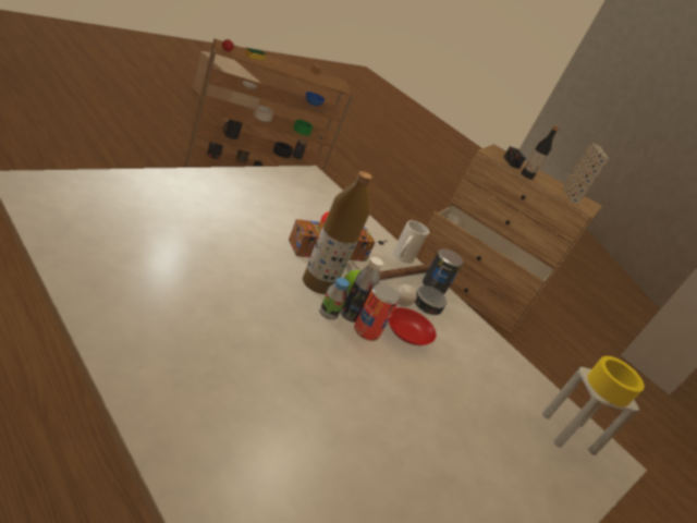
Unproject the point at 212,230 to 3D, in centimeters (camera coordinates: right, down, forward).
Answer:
(-34.0, -7.8, 140.8)

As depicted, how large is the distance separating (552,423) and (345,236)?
2.084 ft

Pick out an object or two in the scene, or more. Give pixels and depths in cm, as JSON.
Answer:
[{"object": "can", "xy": [430, 300], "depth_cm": 144.9}, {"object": "ball", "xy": [406, 295], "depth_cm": 140.7}, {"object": "bottle", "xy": [334, 299], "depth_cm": 125.9}]

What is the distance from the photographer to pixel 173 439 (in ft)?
2.955

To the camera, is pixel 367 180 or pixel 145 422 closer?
pixel 145 422

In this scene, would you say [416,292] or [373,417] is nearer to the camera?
[373,417]

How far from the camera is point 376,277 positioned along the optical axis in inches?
49.44

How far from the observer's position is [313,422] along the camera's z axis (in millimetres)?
1033

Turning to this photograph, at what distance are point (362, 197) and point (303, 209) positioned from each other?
1.497 ft

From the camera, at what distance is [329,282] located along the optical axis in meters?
1.342

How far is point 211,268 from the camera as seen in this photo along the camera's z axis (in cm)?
128.5

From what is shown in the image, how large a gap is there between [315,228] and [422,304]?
0.339 metres

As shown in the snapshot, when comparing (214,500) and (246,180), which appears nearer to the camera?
(214,500)

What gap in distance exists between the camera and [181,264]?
4.127 ft

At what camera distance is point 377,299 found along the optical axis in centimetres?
122.0

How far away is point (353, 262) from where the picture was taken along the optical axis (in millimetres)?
1530

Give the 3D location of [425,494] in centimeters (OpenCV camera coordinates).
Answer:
(13.6, 41.1, 99.5)

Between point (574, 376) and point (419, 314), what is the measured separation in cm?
37.7
